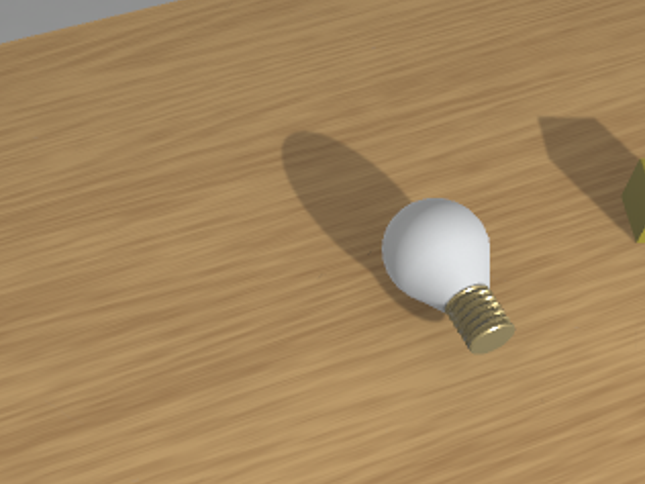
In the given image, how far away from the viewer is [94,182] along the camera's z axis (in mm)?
349

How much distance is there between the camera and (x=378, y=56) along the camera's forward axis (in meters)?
0.40

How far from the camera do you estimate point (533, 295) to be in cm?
33.0

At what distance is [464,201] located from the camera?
35.5 centimetres

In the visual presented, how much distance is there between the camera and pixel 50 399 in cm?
29.1

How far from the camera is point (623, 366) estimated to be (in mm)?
315

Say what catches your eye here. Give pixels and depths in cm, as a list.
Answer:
- bulb (448, 268): 29.8 cm

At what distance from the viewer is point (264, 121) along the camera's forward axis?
1.231 feet
